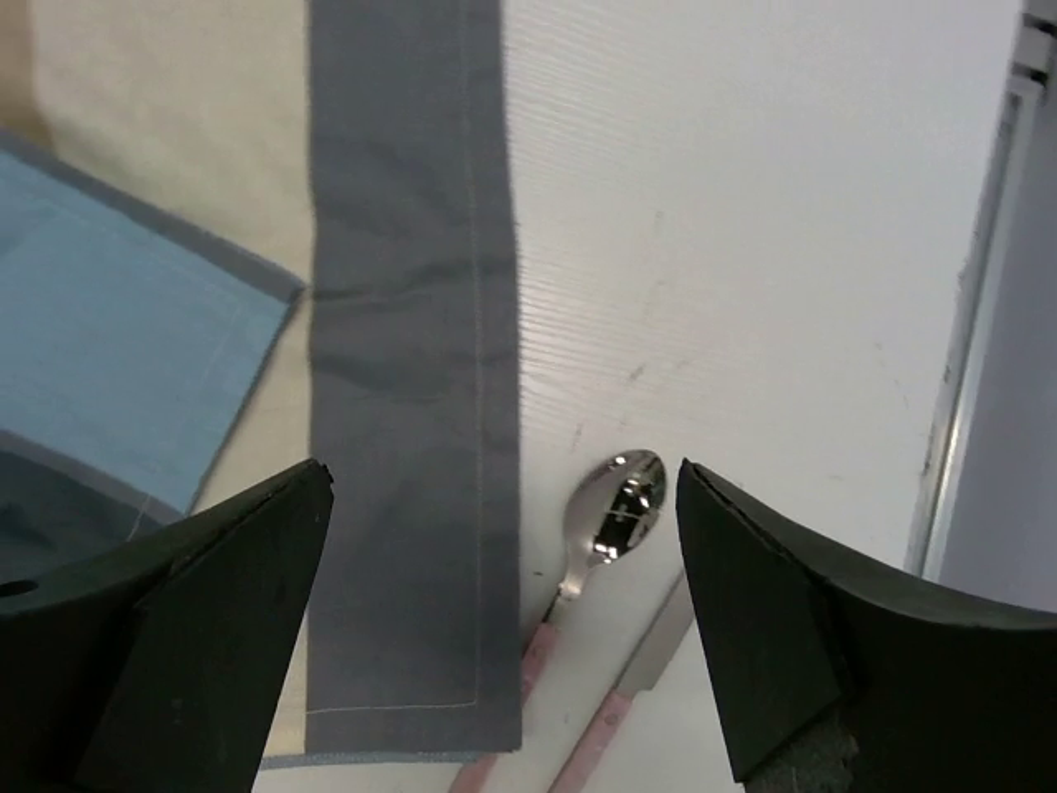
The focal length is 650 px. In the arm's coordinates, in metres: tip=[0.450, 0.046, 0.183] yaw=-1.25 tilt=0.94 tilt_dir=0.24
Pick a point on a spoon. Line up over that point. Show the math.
Spoon: pixel (615, 508)
Going straight down, the gripper lands at: (478, 458)
Error right in the picture: about 0.064 m
Error up in the picture: about -0.022 m
Picture right, in the arm's axes = (cos(yaw), sin(yaw)) = (cos(-1.25), sin(-1.25)) = (0.315, -0.949)
Picture up, in the arm's axes = (-sin(yaw), cos(yaw)) = (0.949, 0.315)
Move = error right * picture right + error up * picture up = 0.064 * (0.315, -0.949) + (-0.022) * (0.949, 0.315) = (-0.001, -0.068) m
Goal = tip + move = (0.450, 0.046) + (-0.001, -0.068) = (0.449, -0.022) m
Length of the move = sqrt((-0.001)^2 + (-0.068)^2) = 0.068 m
Already lined up (within 0.02 m)? 0.068 >= 0.02, so no
